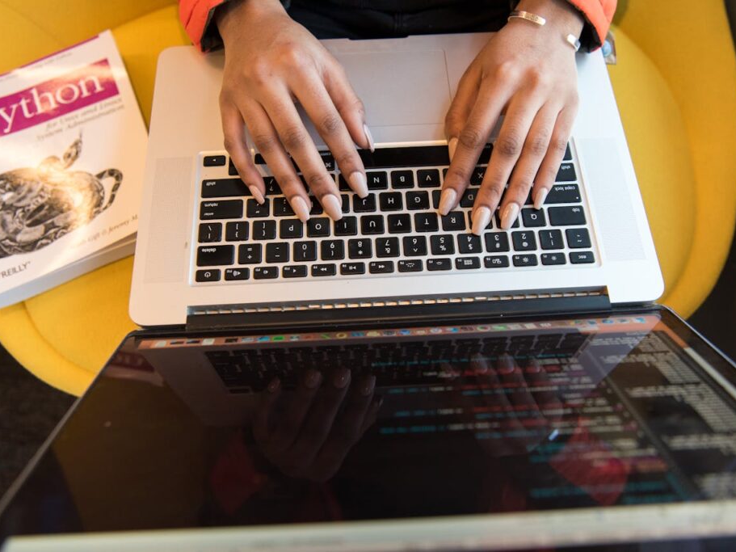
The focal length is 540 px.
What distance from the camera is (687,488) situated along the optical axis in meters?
0.36

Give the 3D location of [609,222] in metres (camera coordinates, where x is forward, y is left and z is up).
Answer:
(0.52, -0.23, 0.05)

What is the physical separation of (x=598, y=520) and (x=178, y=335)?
371 mm

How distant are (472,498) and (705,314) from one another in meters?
0.55

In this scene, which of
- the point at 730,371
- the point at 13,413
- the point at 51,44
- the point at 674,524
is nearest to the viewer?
the point at 674,524

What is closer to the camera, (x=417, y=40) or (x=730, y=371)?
(x=730, y=371)

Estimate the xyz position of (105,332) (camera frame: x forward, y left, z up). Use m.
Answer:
(0.58, 0.28, -0.06)

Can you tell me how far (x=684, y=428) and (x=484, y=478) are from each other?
16 cm

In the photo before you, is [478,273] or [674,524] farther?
[478,273]

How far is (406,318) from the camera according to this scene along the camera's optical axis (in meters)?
0.50

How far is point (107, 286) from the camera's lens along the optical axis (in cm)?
59

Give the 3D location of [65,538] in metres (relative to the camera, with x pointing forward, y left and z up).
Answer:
(0.35, 0.20, -0.17)

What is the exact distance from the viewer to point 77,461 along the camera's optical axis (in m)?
0.40

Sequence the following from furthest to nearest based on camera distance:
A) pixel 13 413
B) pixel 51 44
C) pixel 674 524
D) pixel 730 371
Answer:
pixel 13 413
pixel 51 44
pixel 730 371
pixel 674 524

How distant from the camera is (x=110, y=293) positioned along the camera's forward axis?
0.59 metres

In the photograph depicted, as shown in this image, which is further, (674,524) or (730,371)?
(730,371)

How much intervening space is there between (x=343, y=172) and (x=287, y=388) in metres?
0.21

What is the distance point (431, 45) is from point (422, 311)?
321 millimetres

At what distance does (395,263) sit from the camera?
0.50 metres

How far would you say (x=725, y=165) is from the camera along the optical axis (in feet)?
2.03

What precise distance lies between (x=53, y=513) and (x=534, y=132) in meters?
0.51

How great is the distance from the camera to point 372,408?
1.39 ft

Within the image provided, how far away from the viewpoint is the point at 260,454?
0.40 m
